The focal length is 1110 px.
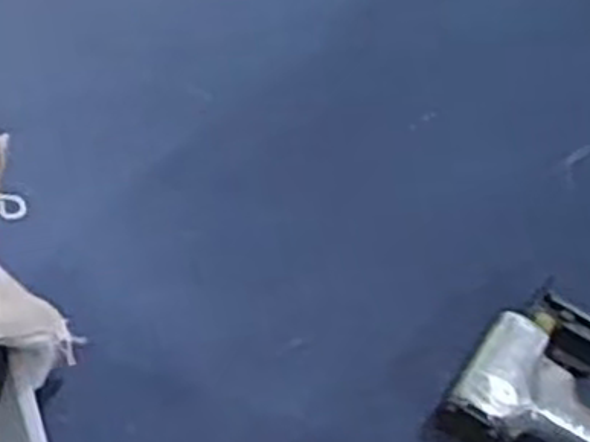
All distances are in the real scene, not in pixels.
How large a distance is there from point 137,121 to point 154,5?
0.390ft

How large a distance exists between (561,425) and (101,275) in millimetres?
351

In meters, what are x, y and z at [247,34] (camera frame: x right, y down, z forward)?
(-0.040, -0.159, 0.949)

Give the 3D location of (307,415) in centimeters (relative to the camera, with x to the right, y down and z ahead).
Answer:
(0.8, 13.4, 76.1)

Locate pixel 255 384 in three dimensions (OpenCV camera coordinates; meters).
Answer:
(-0.028, 0.114, 0.770)

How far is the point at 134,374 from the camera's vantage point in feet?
2.534

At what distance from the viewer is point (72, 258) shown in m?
0.847

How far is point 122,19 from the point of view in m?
0.961

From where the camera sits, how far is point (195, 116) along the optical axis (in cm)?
89.8

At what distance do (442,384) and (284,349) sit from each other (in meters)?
0.114

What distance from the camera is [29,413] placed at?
0.672 meters

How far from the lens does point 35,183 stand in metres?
0.879

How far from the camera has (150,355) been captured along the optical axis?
78.1 cm

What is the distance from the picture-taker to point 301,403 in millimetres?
765

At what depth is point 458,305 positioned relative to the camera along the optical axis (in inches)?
32.08

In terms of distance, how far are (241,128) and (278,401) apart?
0.793 ft

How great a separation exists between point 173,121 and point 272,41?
11.8 cm
